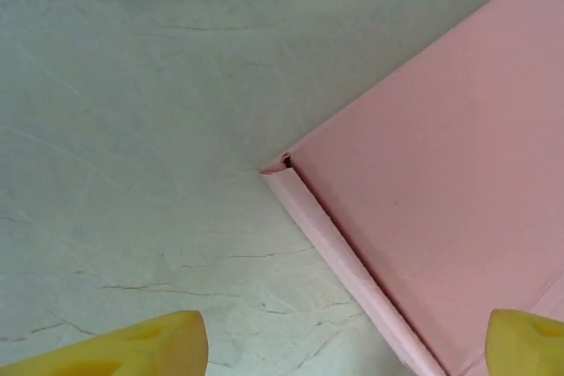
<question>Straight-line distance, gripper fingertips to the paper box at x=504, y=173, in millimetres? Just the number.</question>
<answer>96</answer>
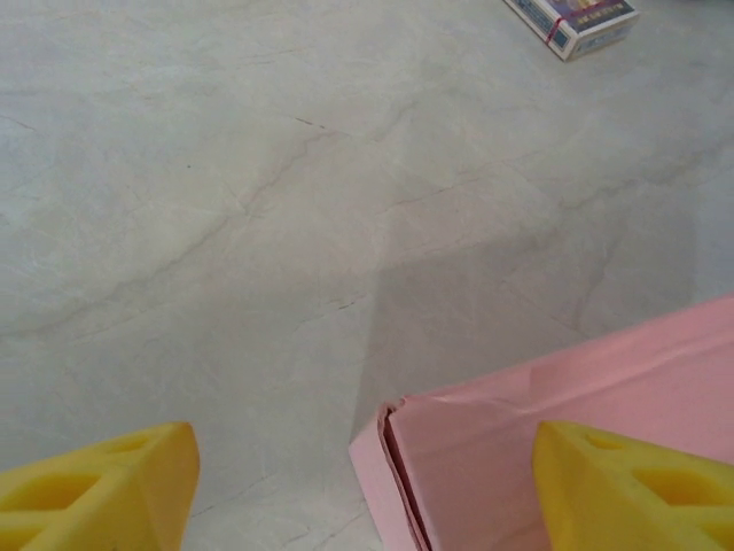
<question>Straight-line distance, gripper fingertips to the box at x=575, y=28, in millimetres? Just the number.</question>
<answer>306</answer>
